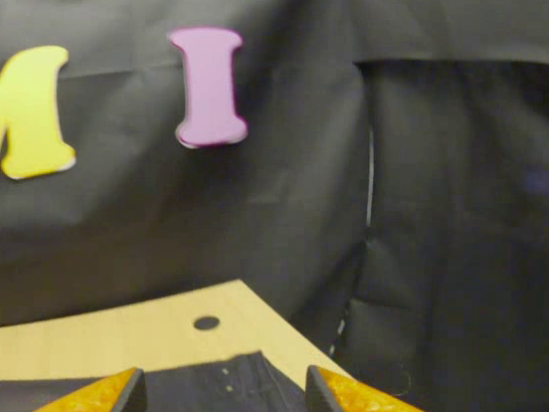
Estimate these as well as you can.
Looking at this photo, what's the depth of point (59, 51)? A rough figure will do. Approx. 45 centimetres.
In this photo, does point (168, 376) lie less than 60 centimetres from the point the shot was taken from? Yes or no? Yes.
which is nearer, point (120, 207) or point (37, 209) Point (37, 209).
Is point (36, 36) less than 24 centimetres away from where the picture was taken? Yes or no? No.
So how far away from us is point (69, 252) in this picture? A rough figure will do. Approx. 54 centimetres.
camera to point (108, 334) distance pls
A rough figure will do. Approx. 51 centimetres.
